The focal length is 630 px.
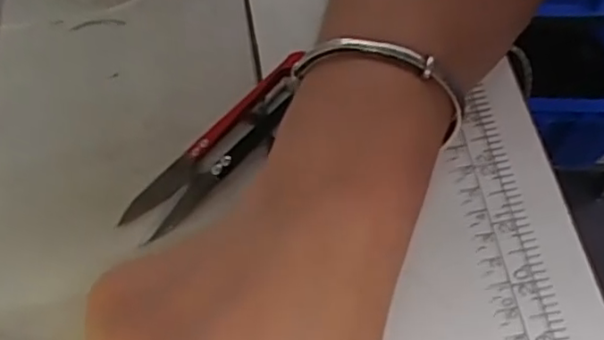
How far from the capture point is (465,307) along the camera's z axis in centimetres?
24.1

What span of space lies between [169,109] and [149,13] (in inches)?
2.21

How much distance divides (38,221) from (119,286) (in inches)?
3.69

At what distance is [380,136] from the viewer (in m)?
0.198

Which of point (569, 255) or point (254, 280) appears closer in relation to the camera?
point (254, 280)

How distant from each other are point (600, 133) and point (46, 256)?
2.500 feet

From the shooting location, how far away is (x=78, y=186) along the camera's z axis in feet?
0.866

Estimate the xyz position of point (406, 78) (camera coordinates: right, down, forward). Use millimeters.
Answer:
(35, -30, 210)

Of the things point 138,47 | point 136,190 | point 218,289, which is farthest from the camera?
point 138,47

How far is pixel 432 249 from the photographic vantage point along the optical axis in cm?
25.0

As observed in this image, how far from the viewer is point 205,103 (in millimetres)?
288

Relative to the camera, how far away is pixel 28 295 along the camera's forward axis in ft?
0.816

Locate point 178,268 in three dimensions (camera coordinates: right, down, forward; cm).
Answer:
(-3.7, 2.9, 18.9)

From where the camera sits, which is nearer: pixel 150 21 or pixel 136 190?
pixel 136 190

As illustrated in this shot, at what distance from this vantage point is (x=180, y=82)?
0.961 ft

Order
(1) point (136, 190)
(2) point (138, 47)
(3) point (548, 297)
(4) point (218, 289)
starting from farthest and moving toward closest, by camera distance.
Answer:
(2) point (138, 47) > (1) point (136, 190) > (3) point (548, 297) > (4) point (218, 289)

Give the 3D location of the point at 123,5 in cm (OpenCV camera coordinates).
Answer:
(-8.7, -8.0, 30.9)

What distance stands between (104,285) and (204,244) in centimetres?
3.1

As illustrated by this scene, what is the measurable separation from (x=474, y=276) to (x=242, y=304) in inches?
4.30

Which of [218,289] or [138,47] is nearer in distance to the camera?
[218,289]

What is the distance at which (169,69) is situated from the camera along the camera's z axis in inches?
11.61

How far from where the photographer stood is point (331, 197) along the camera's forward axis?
19.1 cm
